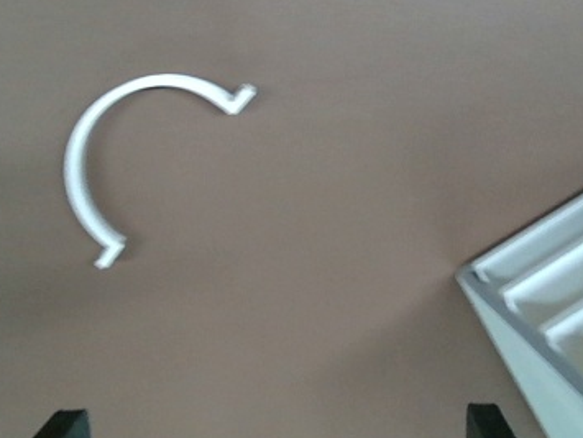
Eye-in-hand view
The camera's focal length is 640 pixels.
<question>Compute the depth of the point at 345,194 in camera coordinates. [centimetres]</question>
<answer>58.9 cm</answer>
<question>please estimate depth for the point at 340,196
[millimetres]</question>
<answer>588 mm</answer>
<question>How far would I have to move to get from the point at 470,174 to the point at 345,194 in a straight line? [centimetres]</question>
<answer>12.3 cm</answer>
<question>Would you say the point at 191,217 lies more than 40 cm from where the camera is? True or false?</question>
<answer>True</answer>
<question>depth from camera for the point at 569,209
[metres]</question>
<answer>0.608 m</answer>
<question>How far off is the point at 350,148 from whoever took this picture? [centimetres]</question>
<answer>57.6 cm</answer>
